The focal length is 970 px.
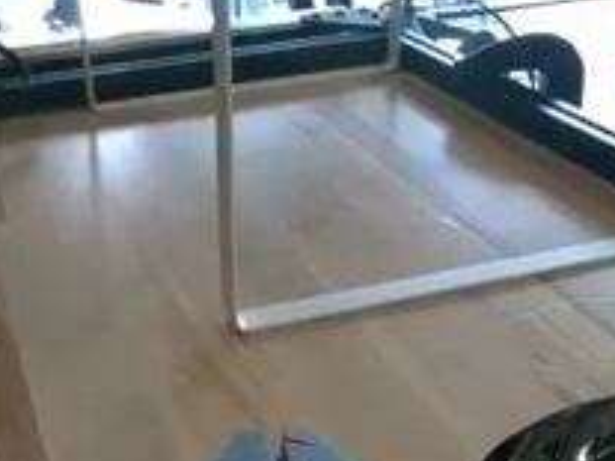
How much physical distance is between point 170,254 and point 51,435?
144 mm

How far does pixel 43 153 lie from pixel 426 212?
0.238 meters

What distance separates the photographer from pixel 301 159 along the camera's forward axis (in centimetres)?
56.8

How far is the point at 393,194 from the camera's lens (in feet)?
1.712

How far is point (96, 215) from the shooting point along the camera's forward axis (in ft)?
1.633

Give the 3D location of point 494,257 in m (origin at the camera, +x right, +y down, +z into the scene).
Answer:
(0.084, 0.013, 0.456)

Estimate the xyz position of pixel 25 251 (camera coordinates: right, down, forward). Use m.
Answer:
(-0.138, 0.010, 0.457)

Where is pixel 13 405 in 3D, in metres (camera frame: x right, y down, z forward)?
(-0.108, 0.064, 0.341)

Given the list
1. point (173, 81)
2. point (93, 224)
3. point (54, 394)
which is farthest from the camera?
point (173, 81)

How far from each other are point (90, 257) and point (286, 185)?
0.125 m

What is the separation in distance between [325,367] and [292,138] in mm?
254

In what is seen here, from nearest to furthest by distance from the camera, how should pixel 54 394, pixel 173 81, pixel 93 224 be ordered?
1. pixel 54 394
2. pixel 93 224
3. pixel 173 81

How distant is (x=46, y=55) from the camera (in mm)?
695

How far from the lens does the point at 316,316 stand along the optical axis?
15.80 inches

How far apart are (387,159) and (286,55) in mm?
176

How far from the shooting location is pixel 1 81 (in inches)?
25.37

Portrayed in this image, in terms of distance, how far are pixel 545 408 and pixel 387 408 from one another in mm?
55

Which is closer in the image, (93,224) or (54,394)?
(54,394)

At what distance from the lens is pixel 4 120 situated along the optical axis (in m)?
0.634

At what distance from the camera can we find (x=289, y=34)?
73.8cm

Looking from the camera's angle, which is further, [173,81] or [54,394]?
[173,81]

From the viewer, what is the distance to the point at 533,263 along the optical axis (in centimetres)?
44.6
